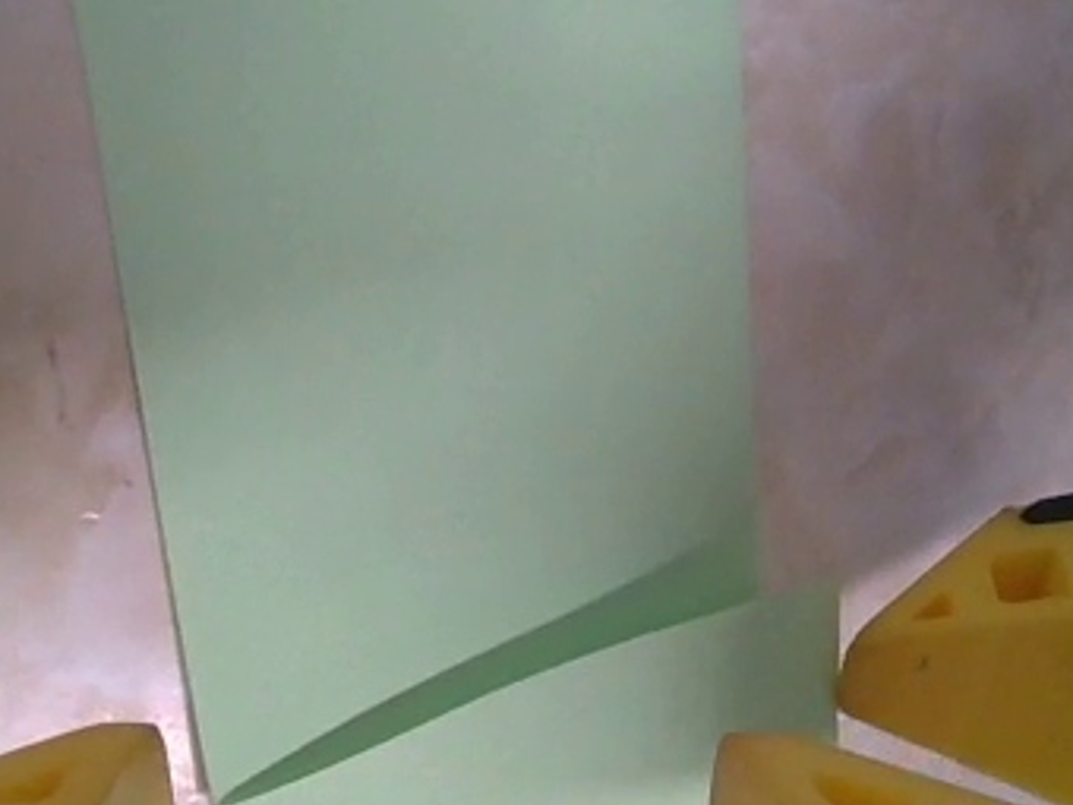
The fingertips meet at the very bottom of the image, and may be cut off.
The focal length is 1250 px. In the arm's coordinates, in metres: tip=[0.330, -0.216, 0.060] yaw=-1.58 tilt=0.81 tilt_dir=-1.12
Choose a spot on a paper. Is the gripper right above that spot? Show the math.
Paper: pixel (421, 115)
Going straight down, the gripper lands at: (133, 631)
Error right in the picture ≈ 0.038 m
Error up in the picture ≈ 0.053 m
Picture right, in the arm's axes = (cos(yaw), sin(yaw)) = (cos(-1.58), sin(-1.58)) = (-0.009, -1.000)
Picture up, in the arm's axes = (-sin(yaw), cos(yaw)) = (1.000, -0.009)
Move = error right × picture right + error up × picture up = 0.038 × (-0.009, -1.000) + 0.053 × (1.000, -0.009) = (0.053, -0.038) m
New position = tip + move = (0.330, -0.216) + (0.053, -0.038) = (0.383, -0.254) m
Length of the move = √(0.053² + (-0.038)²) = 0.065 m
Lined up (within 0.02 m)? 0.065 ≥ 0.02, so no
